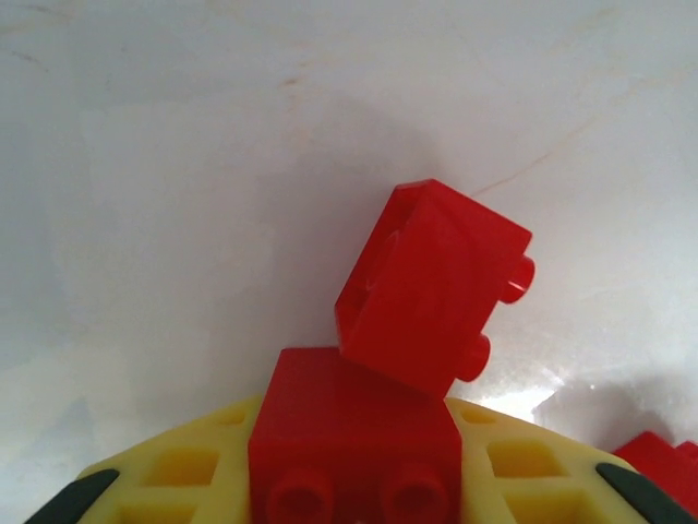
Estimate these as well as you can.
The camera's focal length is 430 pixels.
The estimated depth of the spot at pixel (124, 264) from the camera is 9.6 centimetres.
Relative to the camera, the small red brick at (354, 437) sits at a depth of 6.2 centimetres.
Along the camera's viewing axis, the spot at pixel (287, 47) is 9.2 centimetres out.
